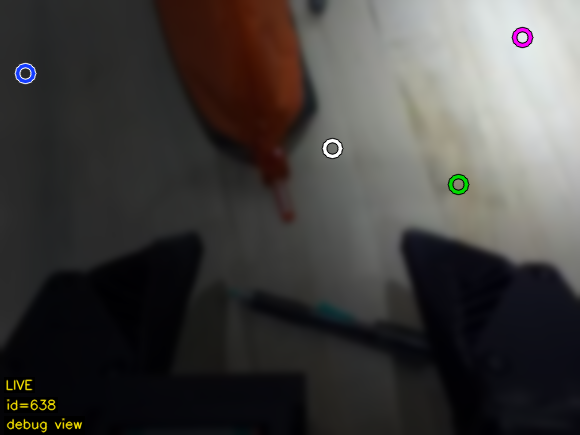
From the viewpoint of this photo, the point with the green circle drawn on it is 0.290 metres away.
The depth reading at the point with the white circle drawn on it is 0.296 metres.
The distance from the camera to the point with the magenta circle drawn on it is 0.329 metres.
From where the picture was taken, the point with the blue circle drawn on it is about 0.310 metres away.
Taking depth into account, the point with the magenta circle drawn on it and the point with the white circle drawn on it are 0.175 metres apart.
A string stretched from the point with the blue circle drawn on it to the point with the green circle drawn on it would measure 0.307 metres.
